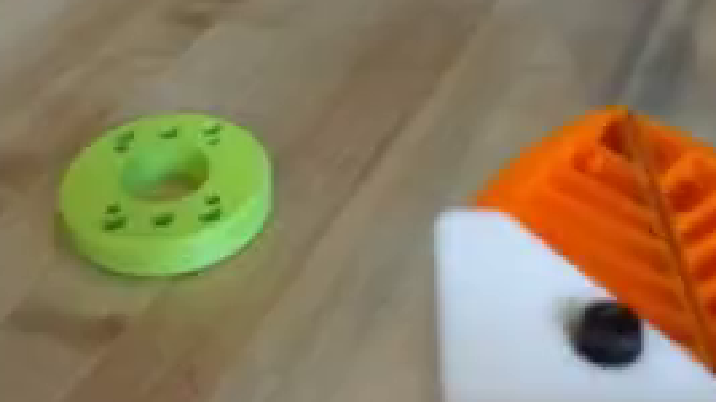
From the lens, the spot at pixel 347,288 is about 39.5 centimeters away.
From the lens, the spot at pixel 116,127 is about 47.7 centimeters away.
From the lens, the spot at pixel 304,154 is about 45.7 centimeters away.
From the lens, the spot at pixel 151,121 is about 44.5 centimeters away.
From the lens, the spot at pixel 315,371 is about 36.5 centimeters away.
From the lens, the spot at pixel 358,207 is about 43.0 centimeters away.
